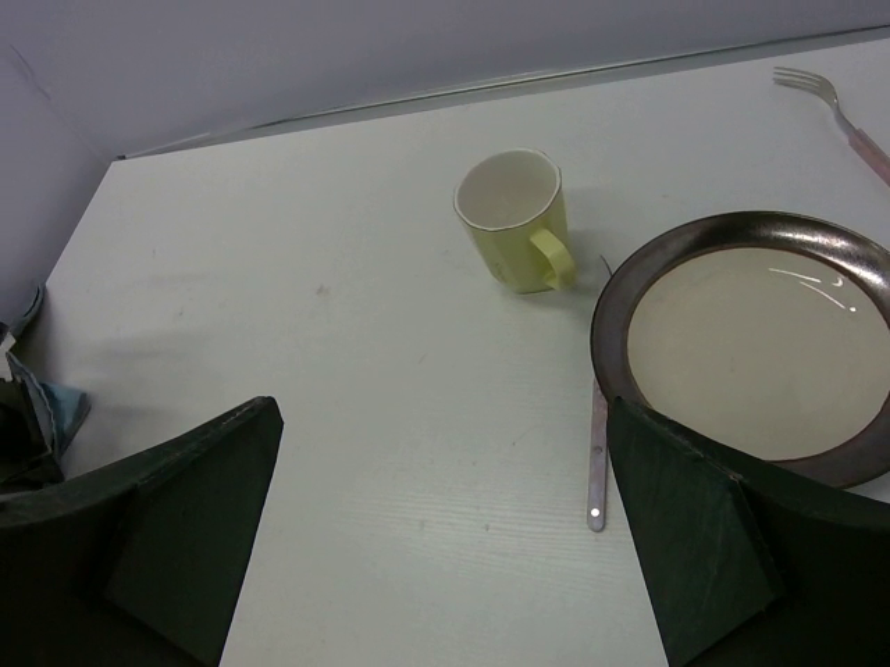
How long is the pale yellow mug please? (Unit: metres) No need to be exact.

Approximately 0.12 meters.

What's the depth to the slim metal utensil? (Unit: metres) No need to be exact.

Approximately 0.40 meters.

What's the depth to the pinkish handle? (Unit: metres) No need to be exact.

Approximately 0.45 meters.

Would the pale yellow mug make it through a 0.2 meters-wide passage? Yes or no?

Yes.

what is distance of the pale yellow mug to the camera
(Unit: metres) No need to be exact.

Approximately 0.42 meters.

